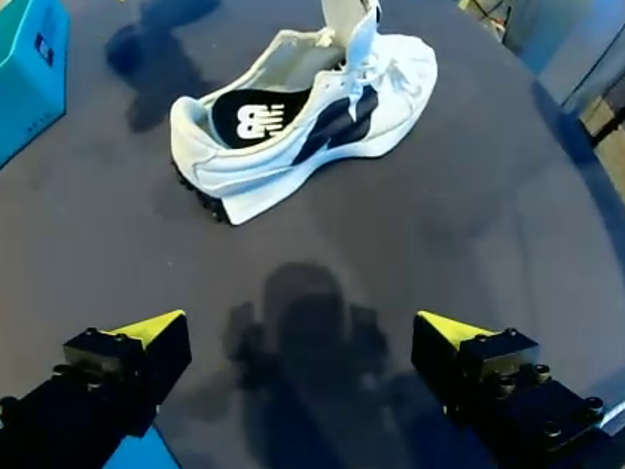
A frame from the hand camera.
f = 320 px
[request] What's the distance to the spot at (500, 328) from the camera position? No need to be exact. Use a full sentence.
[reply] The spot at (500, 328) sits 0.26 metres from the camera.
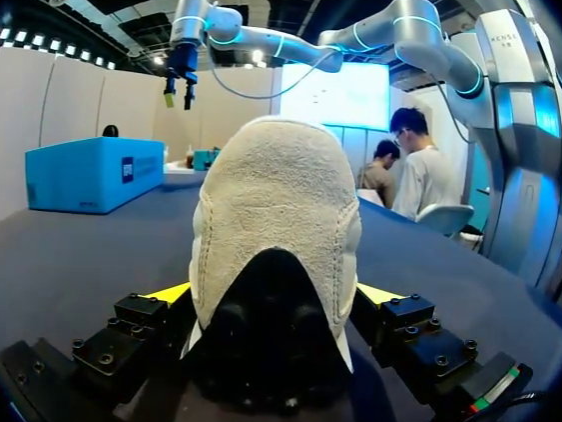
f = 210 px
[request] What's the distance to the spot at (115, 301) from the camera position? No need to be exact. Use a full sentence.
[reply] The spot at (115, 301) sits 0.12 metres from the camera.
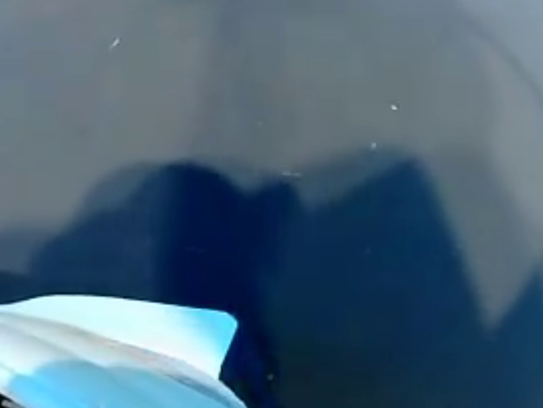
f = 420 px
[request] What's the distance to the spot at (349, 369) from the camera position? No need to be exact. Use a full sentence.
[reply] The spot at (349, 369) sits 0.15 metres from the camera.
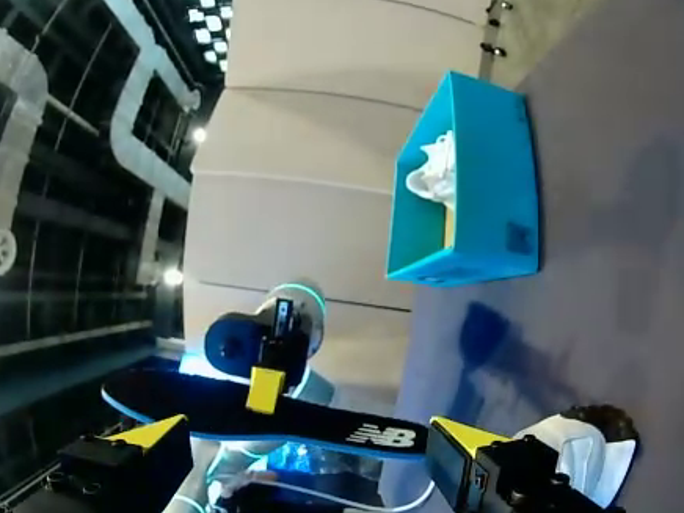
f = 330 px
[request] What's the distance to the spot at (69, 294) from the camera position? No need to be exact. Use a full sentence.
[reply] The spot at (69, 294) sits 3.37 metres from the camera.
